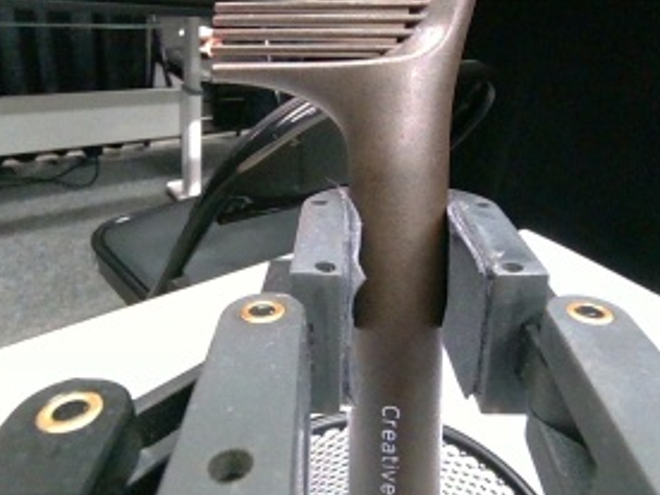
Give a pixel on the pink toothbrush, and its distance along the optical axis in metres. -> No pink toothbrush visible
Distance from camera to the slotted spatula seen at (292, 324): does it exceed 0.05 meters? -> Not in frame
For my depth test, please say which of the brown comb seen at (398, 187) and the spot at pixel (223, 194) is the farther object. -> The spot at pixel (223, 194)
